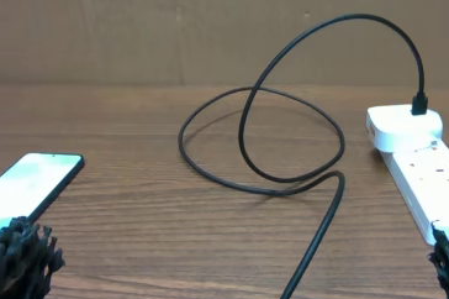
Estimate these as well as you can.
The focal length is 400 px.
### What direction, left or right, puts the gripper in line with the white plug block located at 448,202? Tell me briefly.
I'd say right.

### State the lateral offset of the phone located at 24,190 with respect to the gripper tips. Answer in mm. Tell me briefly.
229 millimeters to the left, approximately.

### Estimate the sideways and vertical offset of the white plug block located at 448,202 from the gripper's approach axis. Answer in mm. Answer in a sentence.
It's 165 millimeters to the right and 146 millimeters down in the gripper's frame.

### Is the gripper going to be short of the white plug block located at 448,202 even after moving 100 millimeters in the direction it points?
Yes.

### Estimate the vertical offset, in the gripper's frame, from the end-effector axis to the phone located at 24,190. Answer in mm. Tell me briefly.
You'd move 175 millimeters down.

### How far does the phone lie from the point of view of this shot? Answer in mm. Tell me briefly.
It's 396 millimeters away.

